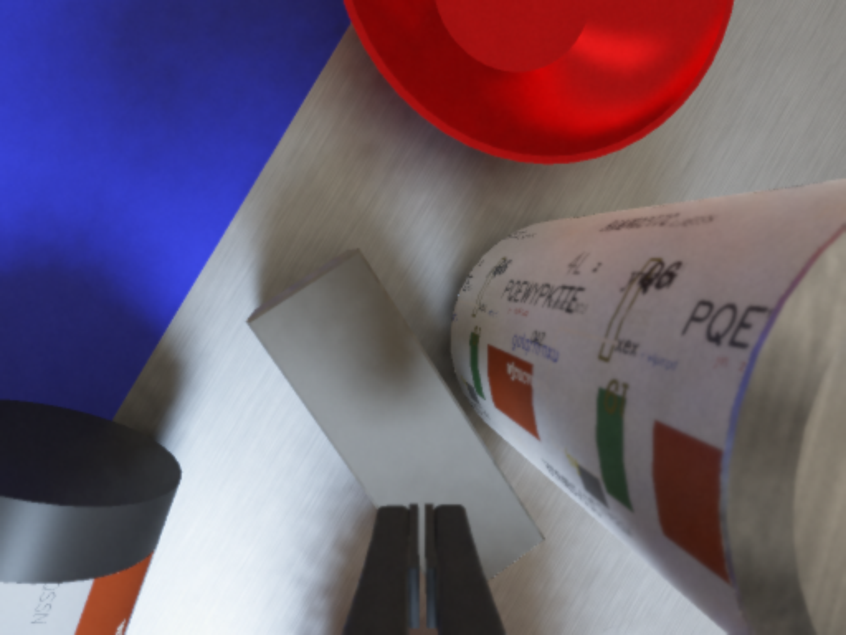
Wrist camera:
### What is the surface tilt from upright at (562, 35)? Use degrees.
90

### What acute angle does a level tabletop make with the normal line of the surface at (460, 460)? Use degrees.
90

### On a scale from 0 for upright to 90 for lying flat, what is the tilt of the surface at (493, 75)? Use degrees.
58

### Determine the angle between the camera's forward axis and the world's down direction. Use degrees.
13

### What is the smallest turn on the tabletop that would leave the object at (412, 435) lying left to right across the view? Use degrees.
57

